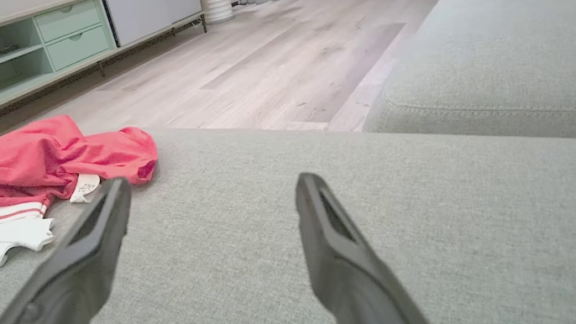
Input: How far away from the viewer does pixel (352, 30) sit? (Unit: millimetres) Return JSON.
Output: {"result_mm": 2305}
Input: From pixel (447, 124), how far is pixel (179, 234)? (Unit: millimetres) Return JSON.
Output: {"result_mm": 409}
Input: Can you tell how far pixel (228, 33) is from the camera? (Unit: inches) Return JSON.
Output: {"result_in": 113.8}
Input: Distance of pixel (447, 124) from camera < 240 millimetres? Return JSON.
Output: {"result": false}
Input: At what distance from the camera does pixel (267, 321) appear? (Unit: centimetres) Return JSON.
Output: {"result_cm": 23.0}
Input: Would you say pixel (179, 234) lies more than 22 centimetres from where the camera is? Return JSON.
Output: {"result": true}
